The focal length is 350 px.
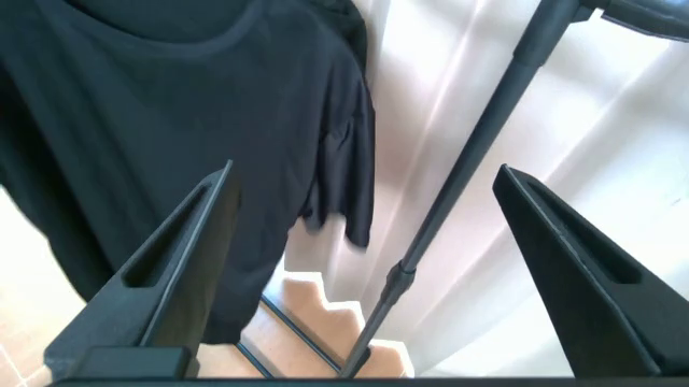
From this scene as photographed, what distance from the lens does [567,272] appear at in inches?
3.95

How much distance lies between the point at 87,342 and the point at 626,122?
0.527 meters

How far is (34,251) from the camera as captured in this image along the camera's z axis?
3.586 feet

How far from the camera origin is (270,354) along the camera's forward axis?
1.086m

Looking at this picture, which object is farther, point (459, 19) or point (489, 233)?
point (489, 233)

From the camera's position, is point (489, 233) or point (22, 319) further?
point (22, 319)

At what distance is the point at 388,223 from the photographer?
0.853m

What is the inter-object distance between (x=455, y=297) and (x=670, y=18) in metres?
0.744

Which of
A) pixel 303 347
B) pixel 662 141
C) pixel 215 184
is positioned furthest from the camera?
pixel 303 347

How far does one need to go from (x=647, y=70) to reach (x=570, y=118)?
88mm

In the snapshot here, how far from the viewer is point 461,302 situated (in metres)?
0.805

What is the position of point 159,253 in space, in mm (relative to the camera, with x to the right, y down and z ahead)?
(-53, 17, 100)

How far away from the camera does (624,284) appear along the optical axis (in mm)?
90

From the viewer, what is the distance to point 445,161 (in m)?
0.610

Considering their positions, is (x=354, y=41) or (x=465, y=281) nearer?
(x=354, y=41)

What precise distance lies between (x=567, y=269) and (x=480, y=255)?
652 millimetres

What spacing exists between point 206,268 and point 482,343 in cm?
82.1

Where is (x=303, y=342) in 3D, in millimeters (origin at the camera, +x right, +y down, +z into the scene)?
(-133, 485, 1127)

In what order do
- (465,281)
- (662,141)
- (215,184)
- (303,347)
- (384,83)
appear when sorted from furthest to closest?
1. (303,347)
2. (465,281)
3. (384,83)
4. (662,141)
5. (215,184)

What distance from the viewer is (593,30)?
1.204ft

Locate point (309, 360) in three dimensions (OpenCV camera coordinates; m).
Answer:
(-0.109, 0.529, 1.094)

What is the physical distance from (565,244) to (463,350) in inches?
34.10

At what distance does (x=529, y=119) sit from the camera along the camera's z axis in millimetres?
468
